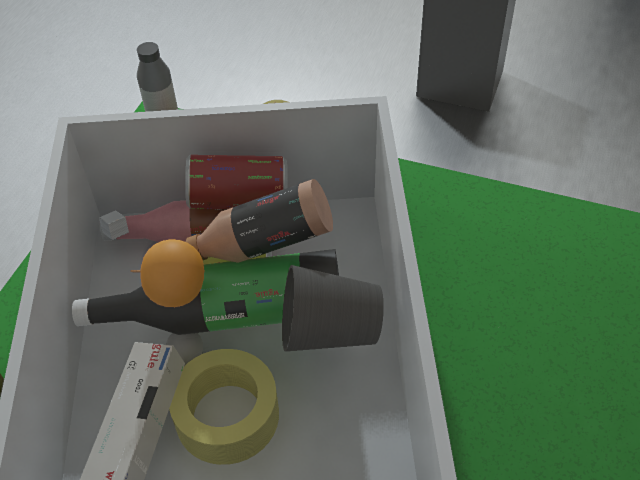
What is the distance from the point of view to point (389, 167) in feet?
3.02

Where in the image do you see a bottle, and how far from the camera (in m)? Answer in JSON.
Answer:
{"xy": [266, 224], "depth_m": 0.863}

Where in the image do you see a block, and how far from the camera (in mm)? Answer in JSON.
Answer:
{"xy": [114, 225], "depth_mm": 1008}

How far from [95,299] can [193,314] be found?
0.12 metres

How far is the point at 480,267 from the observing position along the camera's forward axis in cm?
104.0

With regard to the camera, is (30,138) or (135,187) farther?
(30,138)

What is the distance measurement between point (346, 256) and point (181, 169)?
0.792 feet

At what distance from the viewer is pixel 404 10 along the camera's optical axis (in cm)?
255.8

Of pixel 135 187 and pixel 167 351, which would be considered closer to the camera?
pixel 167 351

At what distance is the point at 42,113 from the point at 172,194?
136.8 centimetres

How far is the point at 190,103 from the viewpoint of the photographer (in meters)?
2.30

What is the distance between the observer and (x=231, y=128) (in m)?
1.01

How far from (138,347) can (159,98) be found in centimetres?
42.9

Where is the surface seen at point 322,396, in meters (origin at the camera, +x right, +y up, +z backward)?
(0.003, -0.177, -0.924)

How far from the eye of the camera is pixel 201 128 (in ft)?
3.29

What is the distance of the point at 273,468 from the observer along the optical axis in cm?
87.1

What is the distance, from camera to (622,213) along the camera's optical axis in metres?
1.09

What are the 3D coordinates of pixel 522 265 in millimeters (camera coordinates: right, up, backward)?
(258, -33, -1040)

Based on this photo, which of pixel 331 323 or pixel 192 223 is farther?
pixel 192 223
